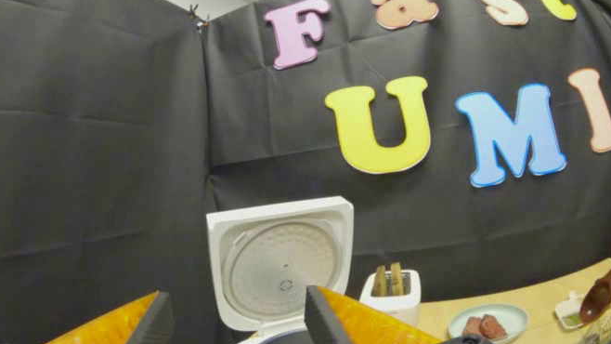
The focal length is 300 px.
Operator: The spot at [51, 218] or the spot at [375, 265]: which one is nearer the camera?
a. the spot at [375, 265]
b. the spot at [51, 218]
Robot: b.
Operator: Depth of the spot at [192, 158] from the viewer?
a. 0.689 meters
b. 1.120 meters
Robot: b.
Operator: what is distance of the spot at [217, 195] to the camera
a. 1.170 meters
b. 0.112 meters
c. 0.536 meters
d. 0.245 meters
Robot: a.
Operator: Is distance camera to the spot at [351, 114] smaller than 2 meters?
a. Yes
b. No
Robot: a.
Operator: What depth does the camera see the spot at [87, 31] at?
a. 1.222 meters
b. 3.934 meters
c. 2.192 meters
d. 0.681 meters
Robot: d.
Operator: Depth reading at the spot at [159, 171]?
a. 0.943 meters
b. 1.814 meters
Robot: a.
